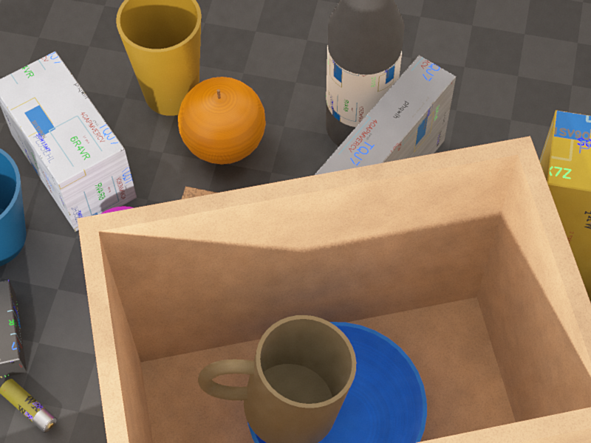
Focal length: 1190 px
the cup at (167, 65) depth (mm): 982
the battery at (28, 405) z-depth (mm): 914
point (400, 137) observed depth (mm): 931
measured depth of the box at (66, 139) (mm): 954
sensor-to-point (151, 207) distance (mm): 761
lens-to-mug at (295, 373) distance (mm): 889
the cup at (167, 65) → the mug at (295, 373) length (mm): 280
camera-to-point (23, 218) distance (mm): 970
